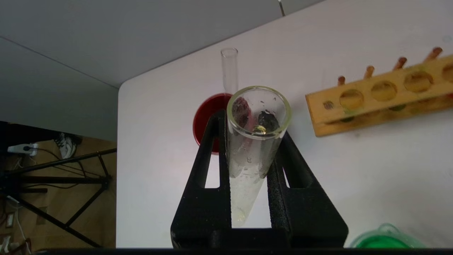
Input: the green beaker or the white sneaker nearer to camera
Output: the green beaker
